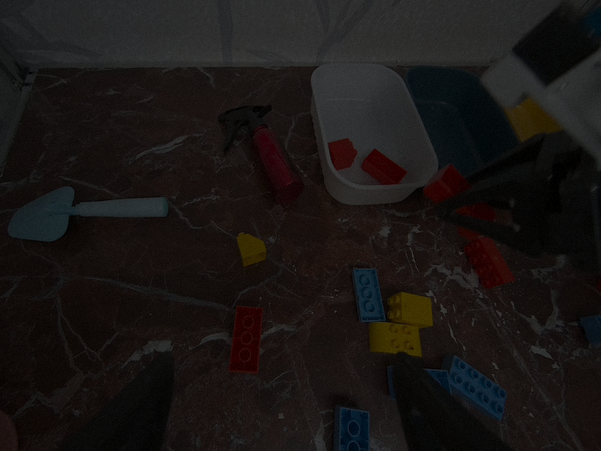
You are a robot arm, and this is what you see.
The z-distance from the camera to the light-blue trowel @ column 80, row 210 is 32.1 cm.
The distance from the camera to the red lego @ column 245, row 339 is 28.7 cm.
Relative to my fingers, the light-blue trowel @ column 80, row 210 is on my left.
